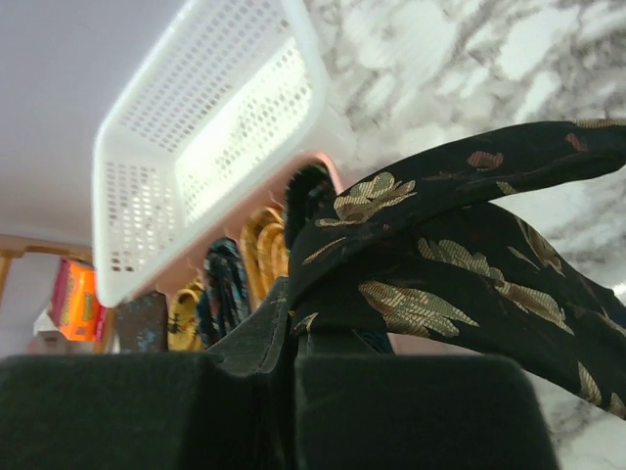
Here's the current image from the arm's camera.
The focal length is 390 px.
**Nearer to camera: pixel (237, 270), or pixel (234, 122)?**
Pixel (237, 270).

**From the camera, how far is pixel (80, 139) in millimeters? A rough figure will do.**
The depth is 530mm.

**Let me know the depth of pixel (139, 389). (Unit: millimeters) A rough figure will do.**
The camera is 32mm from pixel (139, 389).

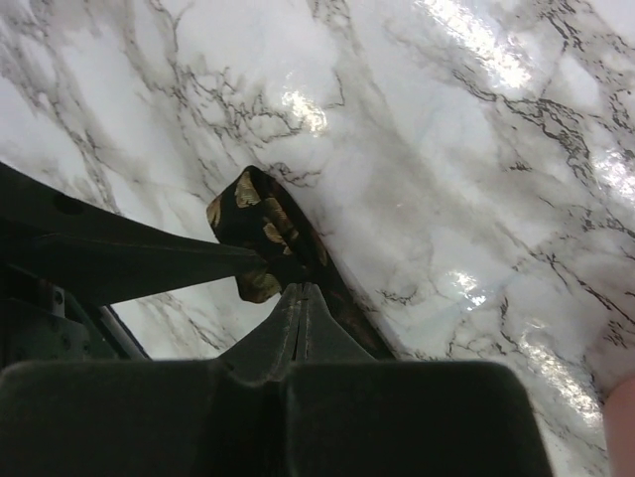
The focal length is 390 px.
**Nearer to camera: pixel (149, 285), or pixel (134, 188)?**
Pixel (149, 285).

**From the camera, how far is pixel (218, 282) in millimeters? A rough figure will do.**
The depth is 255mm.

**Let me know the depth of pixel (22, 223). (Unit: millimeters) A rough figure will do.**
The camera is 112mm from pixel (22, 223).

